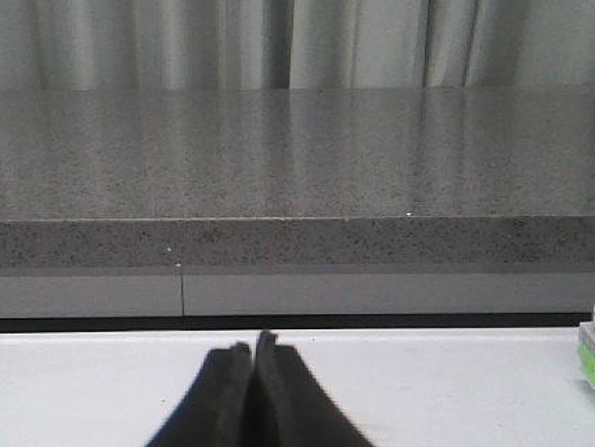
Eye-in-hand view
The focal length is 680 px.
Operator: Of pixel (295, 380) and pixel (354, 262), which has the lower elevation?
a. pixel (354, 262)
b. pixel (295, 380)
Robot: a
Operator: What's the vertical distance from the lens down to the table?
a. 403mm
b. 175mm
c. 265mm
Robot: c
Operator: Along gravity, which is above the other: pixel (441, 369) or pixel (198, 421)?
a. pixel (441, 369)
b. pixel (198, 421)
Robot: b
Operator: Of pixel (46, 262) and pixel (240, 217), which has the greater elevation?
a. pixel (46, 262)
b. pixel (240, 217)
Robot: b
